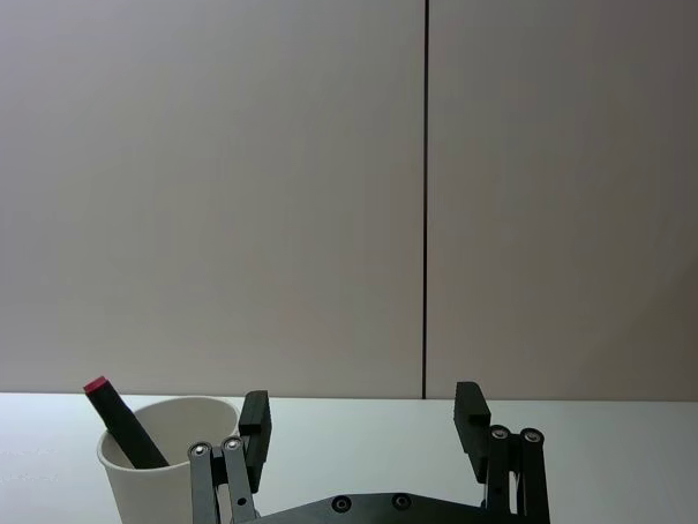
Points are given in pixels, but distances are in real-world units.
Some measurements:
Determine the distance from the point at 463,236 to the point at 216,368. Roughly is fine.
~33 centimetres
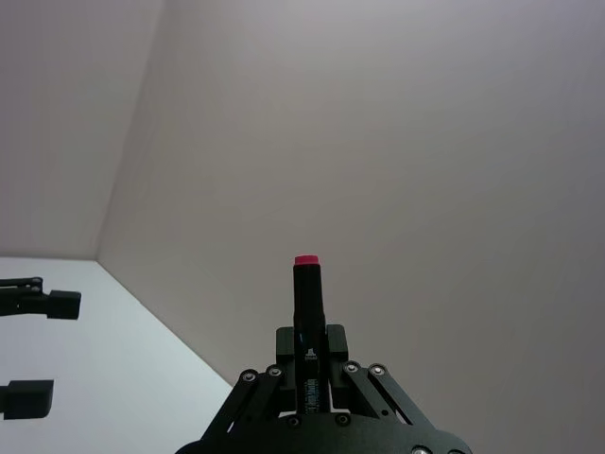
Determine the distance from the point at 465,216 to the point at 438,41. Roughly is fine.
~20 centimetres
